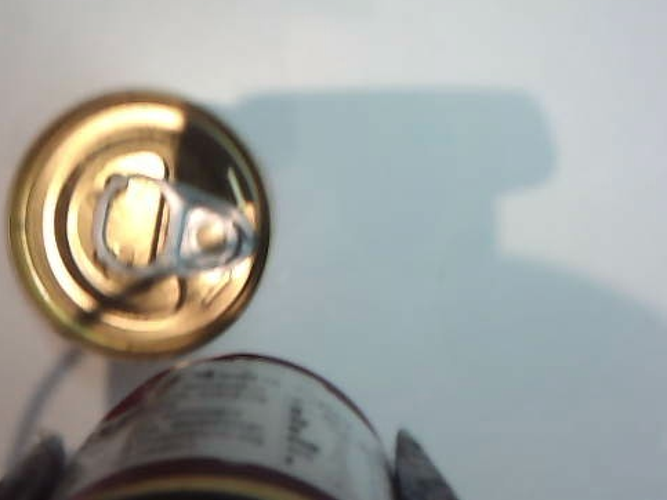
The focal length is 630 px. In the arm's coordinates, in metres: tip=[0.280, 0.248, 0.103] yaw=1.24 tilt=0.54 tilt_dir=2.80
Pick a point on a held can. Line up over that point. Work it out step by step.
Held can: at (224, 435)
Going straight down, the gripper lands at: (229, 442)
Gap right in the image ~ 0.001 m
Gap up in the image ~ 0.009 m
Image right, in the arm's axes = (cos(yaw), sin(yaw)) = (cos(1.24), sin(1.24)) = (0.325, 0.946)
Image up, in the arm's axes = (-sin(yaw), cos(yaw)) = (-0.946, 0.325)
Move = gap right * image right + gap up * image up = 0.001 * (0.325, 0.946) + 0.009 * (-0.946, 0.325) = (-0.008, 0.004) m
Target = tip + move = (0.280, 0.248) + (-0.008, 0.004) = (0.272, 0.252) m
Length of the move = sqrt((-0.008)**2 + 0.004**2) = 0.009 m
Lined up before the move (within 0.02 m)? 0.009 < 0.02, so yes
